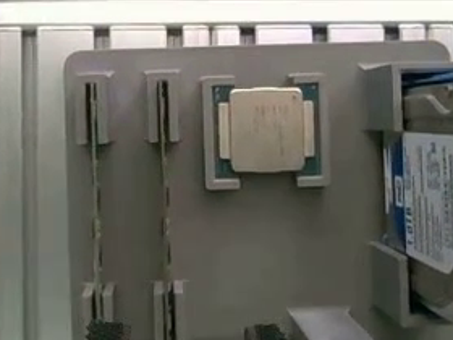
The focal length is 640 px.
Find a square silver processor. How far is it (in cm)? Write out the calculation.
Location: (266, 117)
Edges: (266, 88), (266, 172)
Span in pixels = 172 - 88 = 84 px
Actual span ≈ 4.3 cm
Distance from the camera = focal length × actual span / span in pixels = 640 × 4.3 / 84 = 32.8 cm
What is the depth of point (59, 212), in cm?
34.5
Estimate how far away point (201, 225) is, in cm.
33.8
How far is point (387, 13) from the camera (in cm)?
35.2
